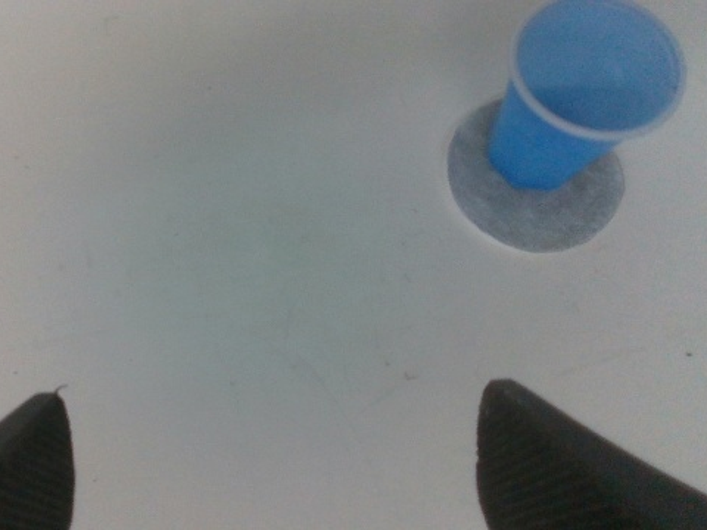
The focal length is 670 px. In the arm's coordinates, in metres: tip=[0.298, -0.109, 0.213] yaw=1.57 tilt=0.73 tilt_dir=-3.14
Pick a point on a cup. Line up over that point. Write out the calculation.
Cup: pixel (579, 90)
Spot straight below the gripper: (277, 475)
Gap right in the picture ≈ 0.145 m
Gap up in the picture ≈ 0.159 m
Picture right, in the arm's axes = (cos(yaw), sin(yaw)) = (cos(1.57), sin(1.57)) = (0.001, 1.000)
Picture up, in the arm's axes = (-sin(yaw), cos(yaw)) = (-1.000, 0.001)
Move = gap right * picture right + gap up * picture up = 0.145 * (0.001, 1.000) + 0.159 * (-1.000, 0.001) = (-0.159, 0.145) m
New position = tip + move = (0.298, -0.109) + (-0.159, 0.145) = (0.139, 0.036) m
Distance to move = sqrt((-0.159)^2 + 0.145^2) = 0.215 m
Lined up already (within 0.02 m)? 0.215 >= 0.02, so no
